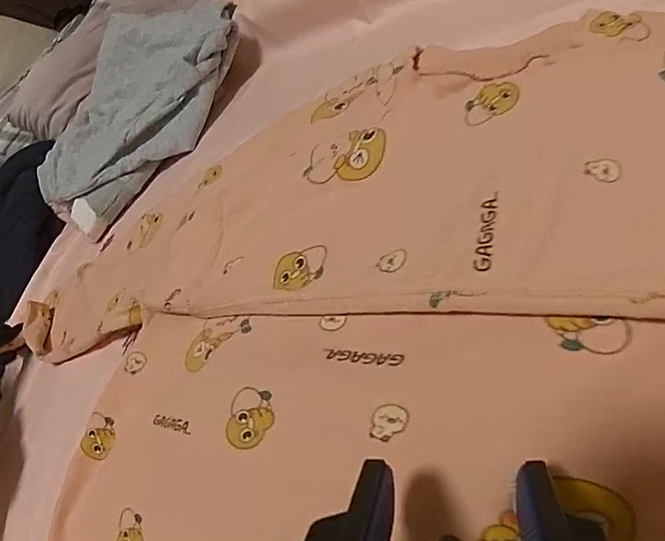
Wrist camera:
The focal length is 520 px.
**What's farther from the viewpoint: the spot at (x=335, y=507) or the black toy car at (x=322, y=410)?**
can't see any black toy car

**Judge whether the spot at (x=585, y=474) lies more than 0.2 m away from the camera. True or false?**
false

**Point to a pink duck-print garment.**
(x=539, y=200)

